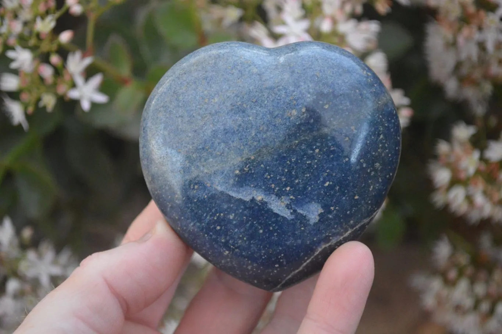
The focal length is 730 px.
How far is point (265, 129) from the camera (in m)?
0.21
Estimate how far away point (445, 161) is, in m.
0.27
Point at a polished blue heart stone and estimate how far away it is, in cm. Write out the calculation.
Position in the image: (270, 156)
Edge pixels: (143, 168), (398, 142)
Span in pixels = sqrt((398 - 143)^2 + (168 - 142)^2) = 256 px
Physical span: about 7.5 cm
Distance from the camera = focal length * physical span / span in pixels = 730 * 7.5 / 256 = 21.4 cm
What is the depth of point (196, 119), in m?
0.21
